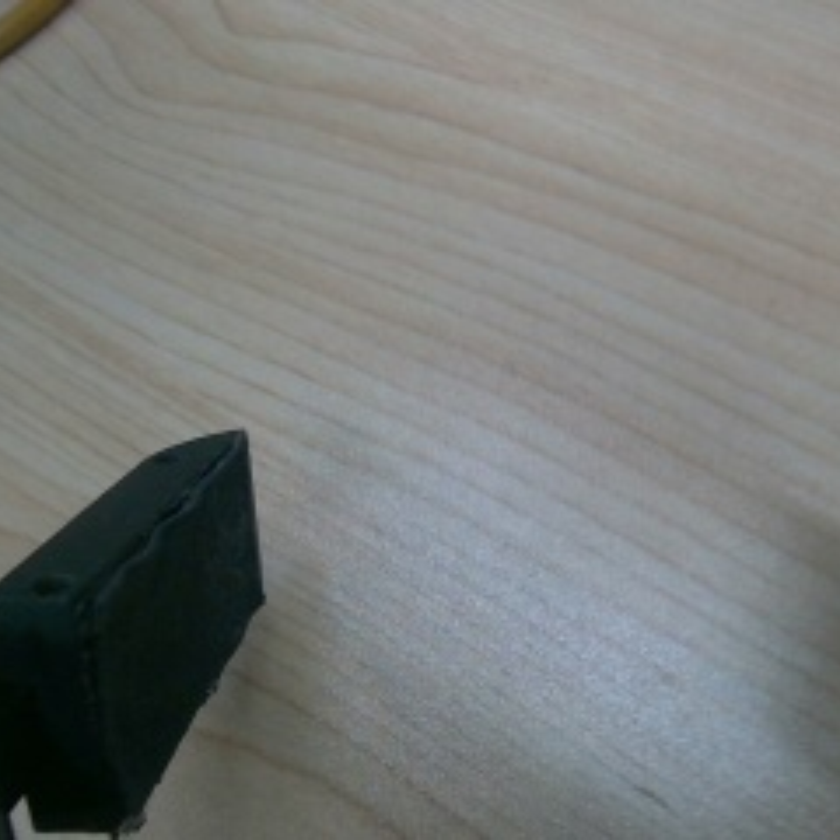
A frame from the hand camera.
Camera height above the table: 4.3 inches
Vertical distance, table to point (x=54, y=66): 0.0 inches
